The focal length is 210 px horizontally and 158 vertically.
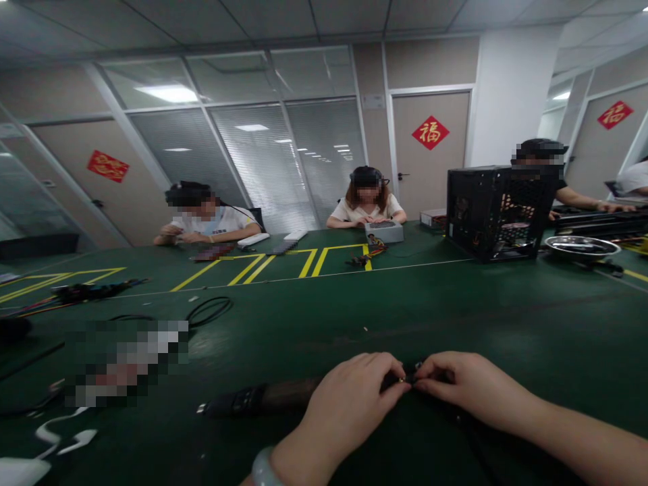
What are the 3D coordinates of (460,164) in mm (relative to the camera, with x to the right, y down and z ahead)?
(1776, -1384, 2387)

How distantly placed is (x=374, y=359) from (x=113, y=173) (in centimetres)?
442.8

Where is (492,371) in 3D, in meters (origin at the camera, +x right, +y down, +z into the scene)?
(0.195, 0.201, 0.207)

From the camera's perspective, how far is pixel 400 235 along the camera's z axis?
32.58 inches

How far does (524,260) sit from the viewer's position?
51.0 cm

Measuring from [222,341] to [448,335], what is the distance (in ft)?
1.457

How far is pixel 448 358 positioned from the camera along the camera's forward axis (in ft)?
0.809

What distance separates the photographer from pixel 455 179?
618mm

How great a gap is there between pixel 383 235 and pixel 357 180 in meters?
0.558

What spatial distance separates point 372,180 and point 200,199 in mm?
1000

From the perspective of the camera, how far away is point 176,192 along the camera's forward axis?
134.5cm

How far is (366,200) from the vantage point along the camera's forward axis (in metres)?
1.238

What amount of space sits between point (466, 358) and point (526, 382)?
0.561 ft

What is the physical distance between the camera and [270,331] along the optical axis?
1.535 ft

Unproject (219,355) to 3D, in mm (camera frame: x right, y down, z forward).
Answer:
(-182, 273, 442)

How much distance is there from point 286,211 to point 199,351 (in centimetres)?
422.9

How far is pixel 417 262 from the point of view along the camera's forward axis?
0.646 meters

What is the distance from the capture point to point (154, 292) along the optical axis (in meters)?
0.814
